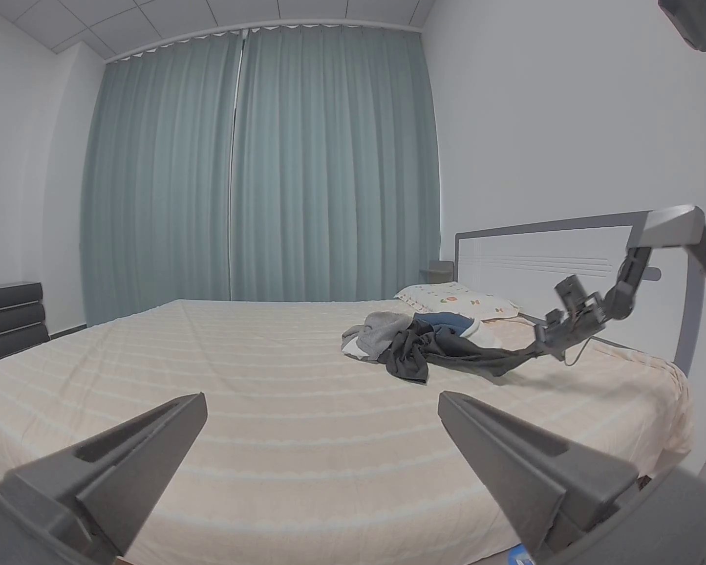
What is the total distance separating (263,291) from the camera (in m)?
1.884

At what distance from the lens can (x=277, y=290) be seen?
189.9 centimetres

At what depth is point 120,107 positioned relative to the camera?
4.850ft

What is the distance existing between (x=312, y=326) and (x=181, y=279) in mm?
1427

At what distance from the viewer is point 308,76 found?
68.24 inches

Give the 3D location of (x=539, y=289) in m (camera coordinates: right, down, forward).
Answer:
(0.840, 0.037, 1.014)

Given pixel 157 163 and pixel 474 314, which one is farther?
pixel 157 163

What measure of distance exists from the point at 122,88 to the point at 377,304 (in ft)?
10.318

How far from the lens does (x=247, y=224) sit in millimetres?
1809

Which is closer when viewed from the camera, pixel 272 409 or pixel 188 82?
pixel 272 409

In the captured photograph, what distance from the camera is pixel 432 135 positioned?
1944mm

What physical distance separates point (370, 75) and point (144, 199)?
2.233 meters

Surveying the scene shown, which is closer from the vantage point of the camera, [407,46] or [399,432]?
[399,432]

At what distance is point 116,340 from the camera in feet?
2.217

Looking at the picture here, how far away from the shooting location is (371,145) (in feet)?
6.169

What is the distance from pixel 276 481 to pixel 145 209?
7.598ft

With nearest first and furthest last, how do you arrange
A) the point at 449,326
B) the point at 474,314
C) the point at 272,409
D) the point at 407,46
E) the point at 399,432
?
1. the point at 399,432
2. the point at 272,409
3. the point at 449,326
4. the point at 474,314
5. the point at 407,46

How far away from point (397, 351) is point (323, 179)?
1556 mm

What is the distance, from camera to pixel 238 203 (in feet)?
5.839

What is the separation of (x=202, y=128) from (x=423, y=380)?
232.0 centimetres

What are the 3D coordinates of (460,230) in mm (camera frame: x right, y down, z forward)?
(767, -356, 1720)

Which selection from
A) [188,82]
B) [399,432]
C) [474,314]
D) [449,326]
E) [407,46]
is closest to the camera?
[399,432]

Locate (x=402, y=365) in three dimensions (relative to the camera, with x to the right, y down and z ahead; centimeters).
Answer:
(13.2, 21.9, 65.3)
